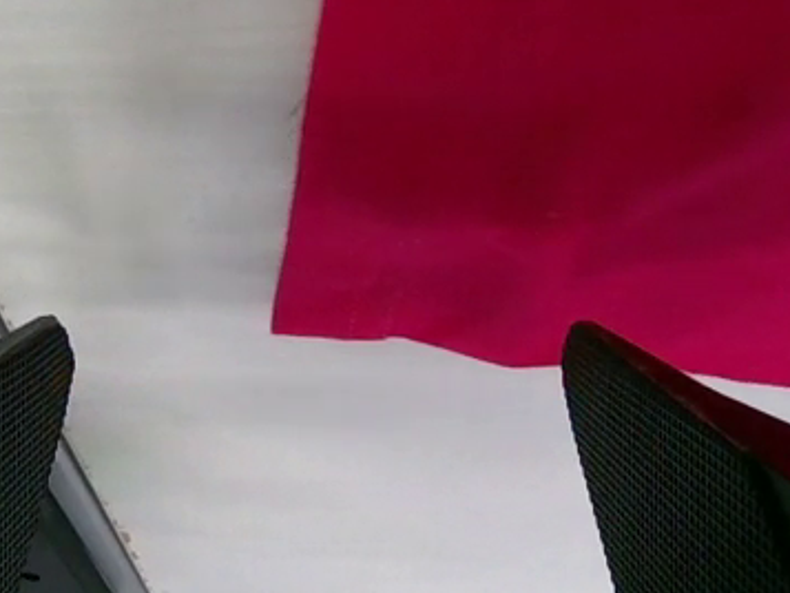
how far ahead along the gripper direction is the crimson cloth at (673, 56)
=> 15 millimetres
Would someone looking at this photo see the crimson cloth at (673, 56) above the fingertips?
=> yes
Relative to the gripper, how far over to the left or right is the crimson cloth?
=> 52 millimetres to the right
